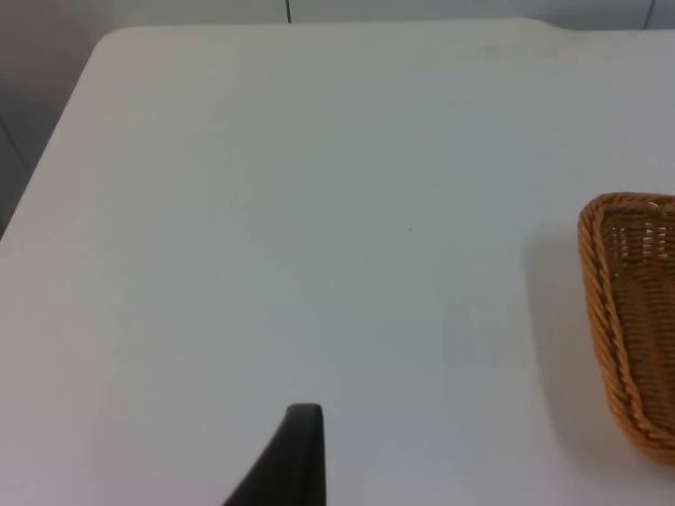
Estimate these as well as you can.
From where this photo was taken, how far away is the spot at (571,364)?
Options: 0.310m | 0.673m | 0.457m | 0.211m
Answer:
0.457m
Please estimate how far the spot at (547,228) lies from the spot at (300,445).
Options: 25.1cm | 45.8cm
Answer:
45.8cm
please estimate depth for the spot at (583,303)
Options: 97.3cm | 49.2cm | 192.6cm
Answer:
49.2cm
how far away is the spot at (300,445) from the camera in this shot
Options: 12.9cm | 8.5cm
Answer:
12.9cm
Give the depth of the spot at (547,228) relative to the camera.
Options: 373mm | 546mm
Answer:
546mm
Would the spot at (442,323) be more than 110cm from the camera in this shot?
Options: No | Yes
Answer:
No
